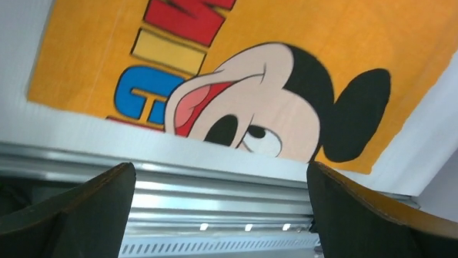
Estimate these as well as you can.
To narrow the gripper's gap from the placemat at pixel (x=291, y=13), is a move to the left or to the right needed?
Right
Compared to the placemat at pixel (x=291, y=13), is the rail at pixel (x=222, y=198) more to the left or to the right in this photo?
Left
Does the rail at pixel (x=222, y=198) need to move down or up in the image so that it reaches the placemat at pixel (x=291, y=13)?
Up
